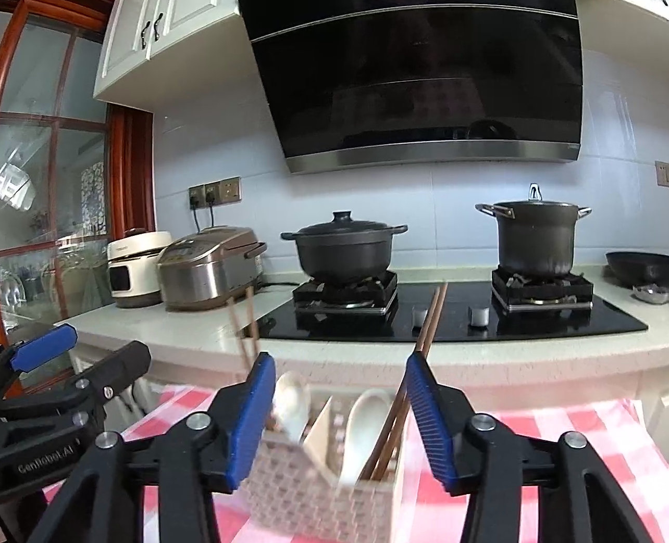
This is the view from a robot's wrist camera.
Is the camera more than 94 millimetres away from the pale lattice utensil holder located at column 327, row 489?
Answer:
Yes.
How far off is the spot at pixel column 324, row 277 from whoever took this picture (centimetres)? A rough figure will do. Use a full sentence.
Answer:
Seen from the camera, the spot at pixel column 324, row 277 lies at a depth of 72 centimetres.
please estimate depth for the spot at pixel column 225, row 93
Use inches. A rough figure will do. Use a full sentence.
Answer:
Looking through the camera, the spot at pixel column 225, row 93 is about 43 inches away.
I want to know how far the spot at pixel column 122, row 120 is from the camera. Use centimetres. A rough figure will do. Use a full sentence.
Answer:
Relative to the camera, the spot at pixel column 122, row 120 sits at a depth of 114 centimetres.
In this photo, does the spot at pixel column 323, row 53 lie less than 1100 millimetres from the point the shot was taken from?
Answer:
Yes.
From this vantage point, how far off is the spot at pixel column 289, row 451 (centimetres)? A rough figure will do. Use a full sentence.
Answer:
The spot at pixel column 289, row 451 has a depth from the camera of 21 centimetres.
